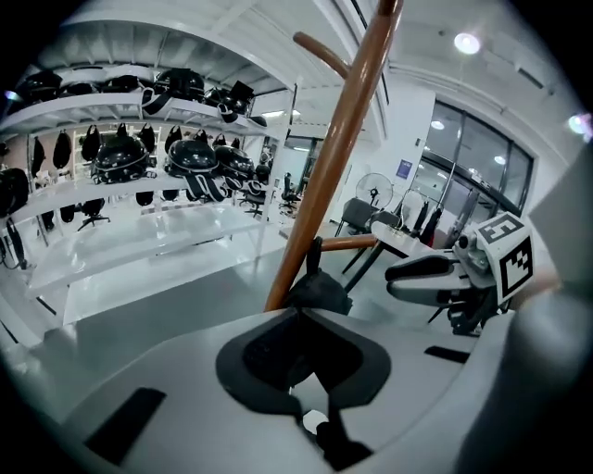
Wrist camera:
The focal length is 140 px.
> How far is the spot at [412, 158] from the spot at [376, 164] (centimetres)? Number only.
99
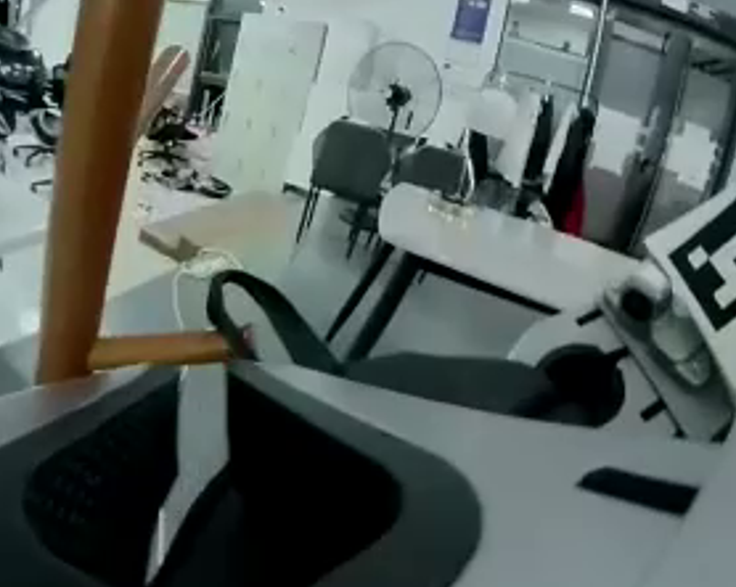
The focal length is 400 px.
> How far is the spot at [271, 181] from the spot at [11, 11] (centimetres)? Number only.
308
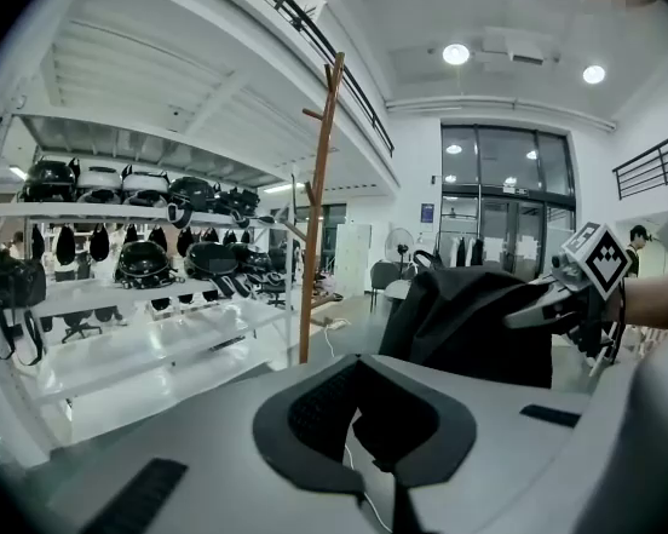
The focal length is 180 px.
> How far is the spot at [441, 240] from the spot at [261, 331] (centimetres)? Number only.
415
